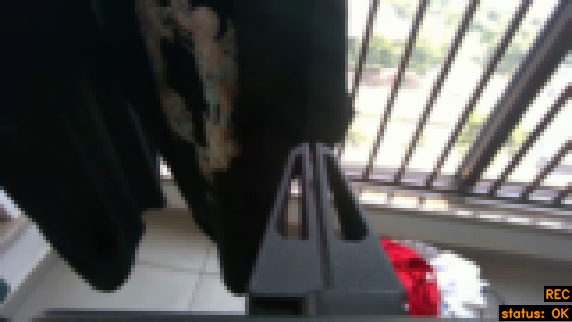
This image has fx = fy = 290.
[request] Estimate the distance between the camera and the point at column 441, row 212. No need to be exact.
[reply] 1127 millimetres.
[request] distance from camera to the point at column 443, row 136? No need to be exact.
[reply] The camera is 1066 millimetres from the point at column 443, row 136.
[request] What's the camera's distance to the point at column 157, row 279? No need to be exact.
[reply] That's 1138 millimetres.
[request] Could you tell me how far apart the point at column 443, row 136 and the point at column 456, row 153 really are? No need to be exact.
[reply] About 126 millimetres apart.
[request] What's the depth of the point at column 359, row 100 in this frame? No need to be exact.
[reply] The camera is 998 millimetres from the point at column 359, row 100.
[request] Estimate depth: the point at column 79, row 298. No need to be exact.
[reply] It's roughly 1069 millimetres from the lens.
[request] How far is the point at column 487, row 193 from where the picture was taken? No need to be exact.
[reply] About 1146 millimetres.
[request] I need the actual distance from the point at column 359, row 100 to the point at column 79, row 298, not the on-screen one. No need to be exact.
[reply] 1239 millimetres or so.
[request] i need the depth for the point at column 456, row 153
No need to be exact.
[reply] I'd estimate 1132 millimetres.
